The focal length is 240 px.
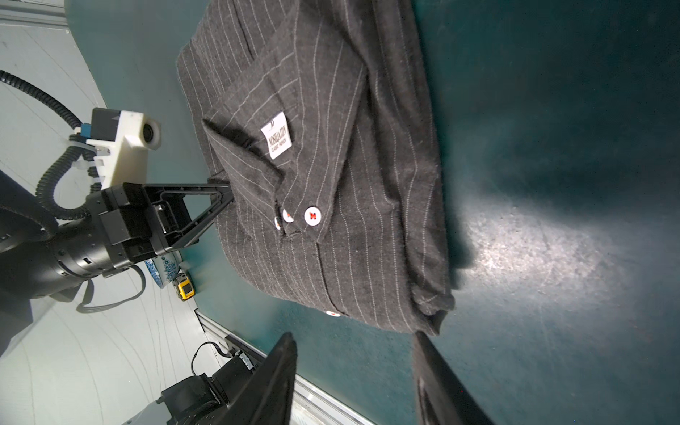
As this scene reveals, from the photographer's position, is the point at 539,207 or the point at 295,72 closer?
the point at 539,207

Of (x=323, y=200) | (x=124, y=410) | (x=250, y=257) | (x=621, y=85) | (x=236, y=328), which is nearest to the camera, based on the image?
(x=621, y=85)

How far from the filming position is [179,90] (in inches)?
12.67

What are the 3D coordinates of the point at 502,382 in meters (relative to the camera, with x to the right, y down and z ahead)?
(0.106, 0.104, 0.157)

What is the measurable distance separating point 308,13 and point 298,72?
0.107 ft

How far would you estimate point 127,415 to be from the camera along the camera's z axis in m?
0.628

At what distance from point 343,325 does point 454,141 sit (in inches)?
7.90

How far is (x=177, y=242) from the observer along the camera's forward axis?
0.793 ft

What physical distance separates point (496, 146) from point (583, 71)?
38mm

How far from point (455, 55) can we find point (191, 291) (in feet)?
2.369

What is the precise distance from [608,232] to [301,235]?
166 mm

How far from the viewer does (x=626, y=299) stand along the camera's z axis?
0.337ft

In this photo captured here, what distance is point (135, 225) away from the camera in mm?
222

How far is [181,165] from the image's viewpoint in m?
0.410

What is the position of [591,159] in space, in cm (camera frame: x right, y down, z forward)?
(10.3, -2.1, 9.5)

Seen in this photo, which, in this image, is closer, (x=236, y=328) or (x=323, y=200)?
(x=323, y=200)

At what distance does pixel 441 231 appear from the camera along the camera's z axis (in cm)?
13.7

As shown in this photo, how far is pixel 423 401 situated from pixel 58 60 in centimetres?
90.2

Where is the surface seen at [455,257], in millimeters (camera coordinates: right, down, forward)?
(72, 26, 148)

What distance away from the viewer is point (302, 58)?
126 millimetres

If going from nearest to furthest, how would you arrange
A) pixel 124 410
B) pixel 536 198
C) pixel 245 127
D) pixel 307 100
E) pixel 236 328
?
pixel 536 198 < pixel 307 100 < pixel 245 127 < pixel 236 328 < pixel 124 410

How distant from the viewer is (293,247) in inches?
7.56

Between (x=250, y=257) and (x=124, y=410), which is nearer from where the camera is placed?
(x=250, y=257)
